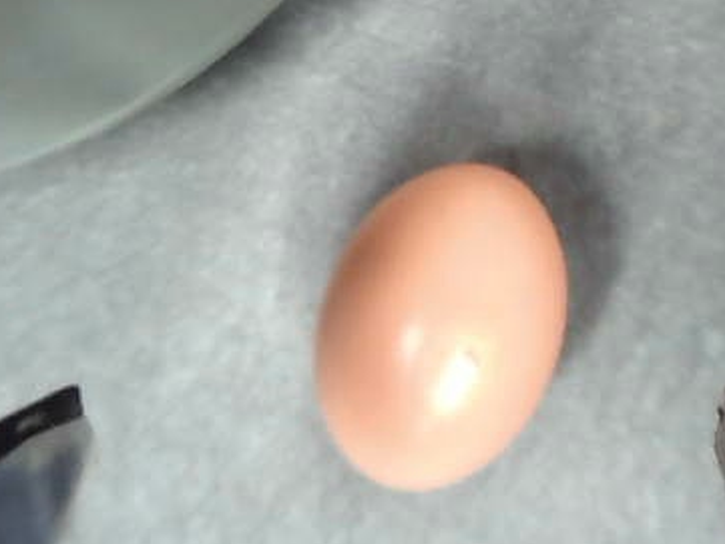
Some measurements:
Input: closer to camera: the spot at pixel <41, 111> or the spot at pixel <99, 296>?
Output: spot at pixel <41, 111>
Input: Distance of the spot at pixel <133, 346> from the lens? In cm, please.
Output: 20.0
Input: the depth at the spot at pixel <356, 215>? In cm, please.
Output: 19.0
